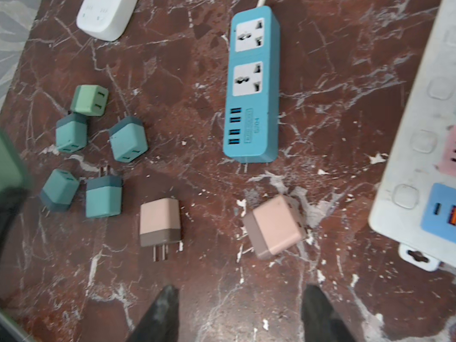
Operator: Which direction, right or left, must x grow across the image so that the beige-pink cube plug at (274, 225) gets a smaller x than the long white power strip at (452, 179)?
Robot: right
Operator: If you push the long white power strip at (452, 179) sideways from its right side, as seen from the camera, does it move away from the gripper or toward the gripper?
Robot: toward the gripper
